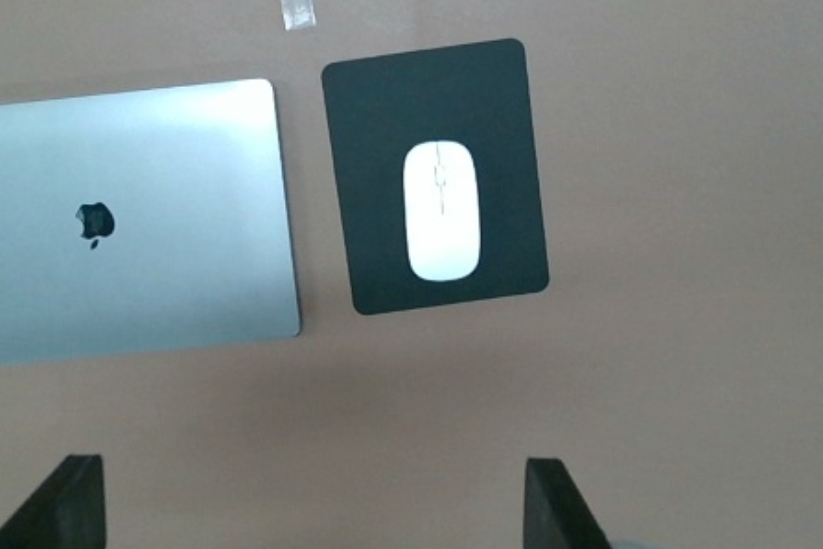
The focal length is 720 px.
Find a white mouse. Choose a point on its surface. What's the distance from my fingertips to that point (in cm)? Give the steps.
Where the fingertips would meet: pixel (316, 475), depth ≈ 16.4 cm
White mouse: pixel (442, 234), depth ≈ 58.0 cm
Forward = object depth - fingertip depth = 58.0 - 16.4 = 41.6 cm
Right of the fingertips ≈ 7.7 cm
Down from the fingertips ≈ -3.8 cm
Total distance = √(forward² + right² + down²) = √(41.6² + 7.7² + (-3.8)²) = 42.5 cm
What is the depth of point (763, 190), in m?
0.58
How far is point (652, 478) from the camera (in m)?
0.61
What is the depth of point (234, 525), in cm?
61.8
